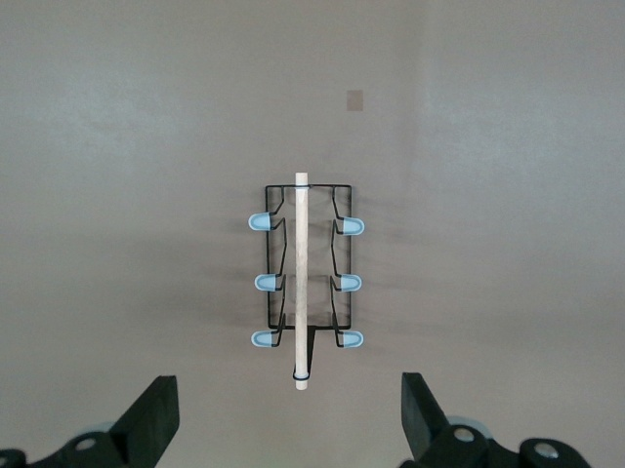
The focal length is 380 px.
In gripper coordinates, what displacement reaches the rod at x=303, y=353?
Left: 0.004 m / down: 0.094 m / forward: 0.263 m
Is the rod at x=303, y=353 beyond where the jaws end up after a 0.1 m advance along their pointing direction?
Yep
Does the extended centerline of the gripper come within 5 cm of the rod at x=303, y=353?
Nope
